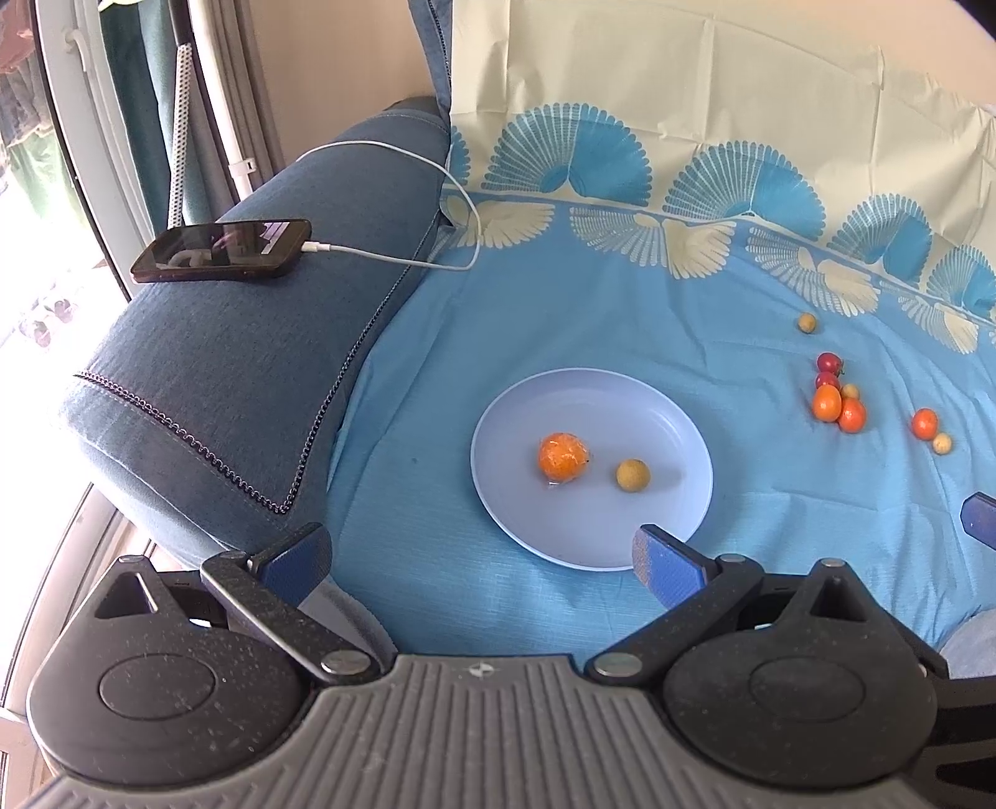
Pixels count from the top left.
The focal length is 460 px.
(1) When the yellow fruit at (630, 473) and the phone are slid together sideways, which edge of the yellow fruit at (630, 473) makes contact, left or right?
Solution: Left.
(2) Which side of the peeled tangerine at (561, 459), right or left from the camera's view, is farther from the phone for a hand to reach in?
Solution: Right.
